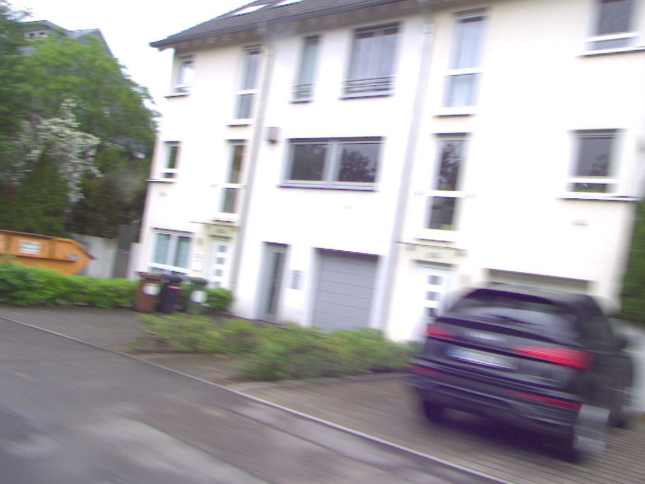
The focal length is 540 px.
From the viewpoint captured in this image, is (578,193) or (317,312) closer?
(578,193)

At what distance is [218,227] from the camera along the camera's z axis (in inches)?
660

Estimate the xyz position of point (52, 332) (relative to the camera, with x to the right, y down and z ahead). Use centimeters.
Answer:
(-408, 135, 874)

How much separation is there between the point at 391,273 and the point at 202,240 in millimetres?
7116

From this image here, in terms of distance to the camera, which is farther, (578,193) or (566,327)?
(578,193)

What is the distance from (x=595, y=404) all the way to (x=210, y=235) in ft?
44.9

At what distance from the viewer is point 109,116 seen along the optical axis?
32.6m

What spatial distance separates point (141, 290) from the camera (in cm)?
1326

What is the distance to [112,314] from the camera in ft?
40.9

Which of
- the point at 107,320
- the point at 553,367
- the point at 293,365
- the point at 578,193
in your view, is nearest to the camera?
the point at 553,367

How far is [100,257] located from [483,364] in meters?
18.5

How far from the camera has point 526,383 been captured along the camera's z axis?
4520 millimetres

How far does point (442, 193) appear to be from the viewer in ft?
39.9

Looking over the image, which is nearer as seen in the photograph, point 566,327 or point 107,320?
point 566,327

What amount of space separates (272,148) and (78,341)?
877 cm

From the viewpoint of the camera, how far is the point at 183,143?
18443mm

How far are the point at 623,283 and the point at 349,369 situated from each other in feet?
17.2

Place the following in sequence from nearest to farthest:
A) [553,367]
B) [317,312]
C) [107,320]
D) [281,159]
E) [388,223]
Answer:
[553,367] → [107,320] → [388,223] → [317,312] → [281,159]

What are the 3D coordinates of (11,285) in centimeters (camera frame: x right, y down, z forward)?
(-601, 85, 1137)

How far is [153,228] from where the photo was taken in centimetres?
1884

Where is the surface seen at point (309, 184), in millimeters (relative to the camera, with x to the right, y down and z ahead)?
(-307, -1460, 14828)

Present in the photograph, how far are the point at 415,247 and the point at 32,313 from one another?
778 centimetres

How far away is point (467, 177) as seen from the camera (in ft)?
38.4
